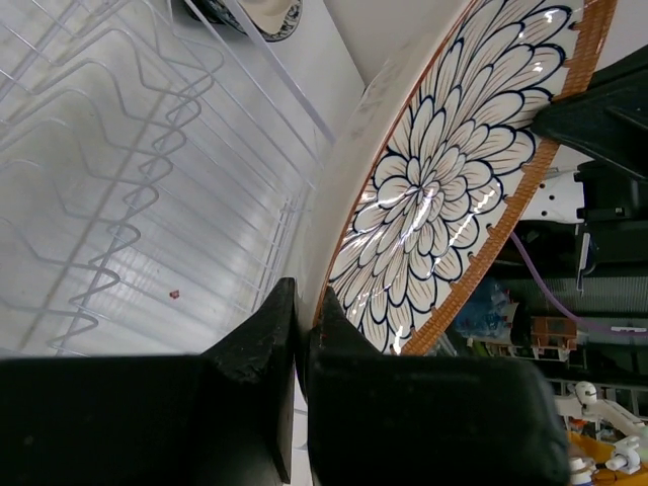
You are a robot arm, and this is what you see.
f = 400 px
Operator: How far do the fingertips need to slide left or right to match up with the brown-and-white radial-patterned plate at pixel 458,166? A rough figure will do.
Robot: right: 8 centimeters
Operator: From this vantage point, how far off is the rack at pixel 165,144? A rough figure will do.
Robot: approximately 39 centimeters
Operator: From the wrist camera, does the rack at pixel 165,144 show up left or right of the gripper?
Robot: left
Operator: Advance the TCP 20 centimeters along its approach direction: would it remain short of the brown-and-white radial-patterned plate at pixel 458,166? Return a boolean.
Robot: false
